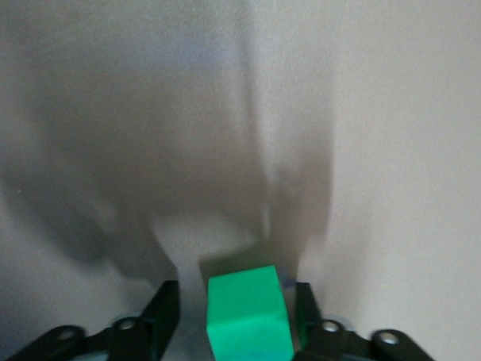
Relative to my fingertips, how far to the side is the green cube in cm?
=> 0.7 cm right
